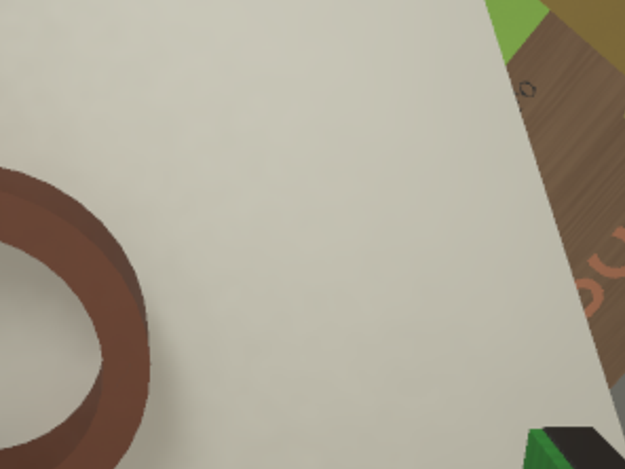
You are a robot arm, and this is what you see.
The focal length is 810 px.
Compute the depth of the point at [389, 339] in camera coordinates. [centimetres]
24.7 cm
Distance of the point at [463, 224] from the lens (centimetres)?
24.1 cm
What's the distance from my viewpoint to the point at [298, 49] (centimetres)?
21.6 cm
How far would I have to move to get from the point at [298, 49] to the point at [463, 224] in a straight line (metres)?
0.070 m
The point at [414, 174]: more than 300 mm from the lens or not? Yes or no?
no
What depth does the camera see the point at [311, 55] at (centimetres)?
21.8 cm
